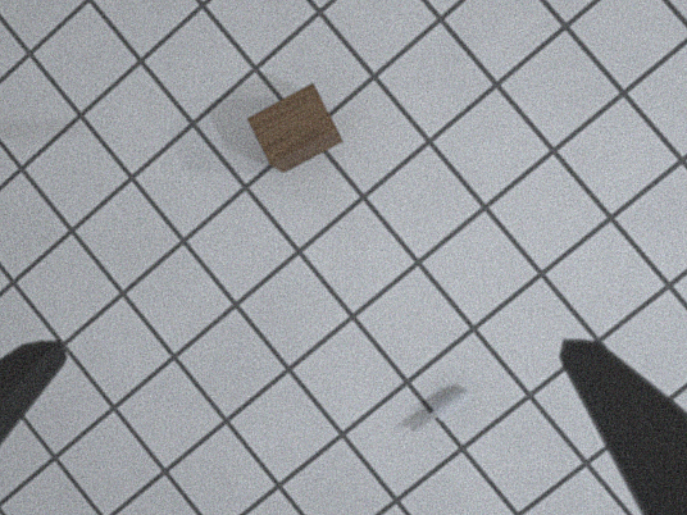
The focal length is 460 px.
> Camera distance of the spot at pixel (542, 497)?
Around 10.9 in
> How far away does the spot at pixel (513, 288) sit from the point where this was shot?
Around 10.8 in
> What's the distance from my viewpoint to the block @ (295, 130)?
Around 9.8 in
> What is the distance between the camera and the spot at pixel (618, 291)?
Around 10.5 in
